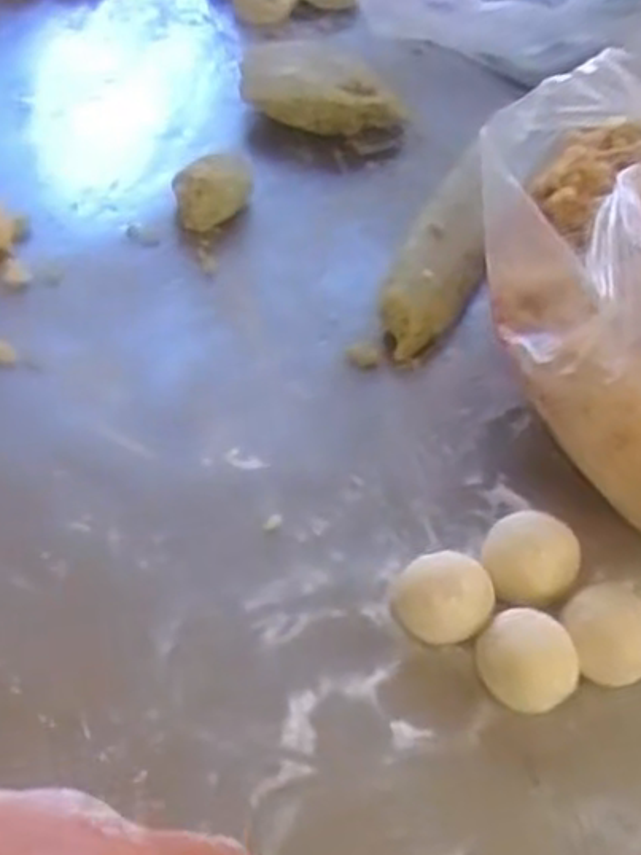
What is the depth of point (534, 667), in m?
0.480
